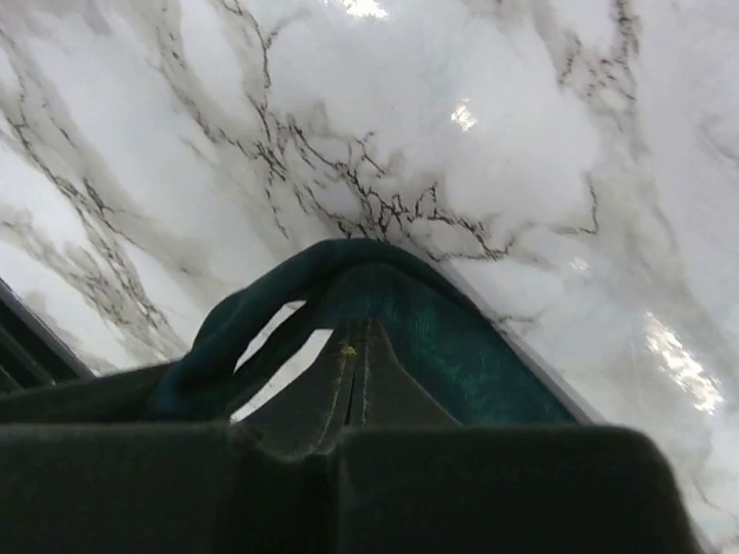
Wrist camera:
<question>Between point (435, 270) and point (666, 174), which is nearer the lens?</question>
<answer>Point (666, 174).</answer>
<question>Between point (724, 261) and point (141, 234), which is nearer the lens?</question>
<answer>Point (724, 261).</answer>
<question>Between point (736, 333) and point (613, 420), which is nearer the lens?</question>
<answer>Point (736, 333).</answer>
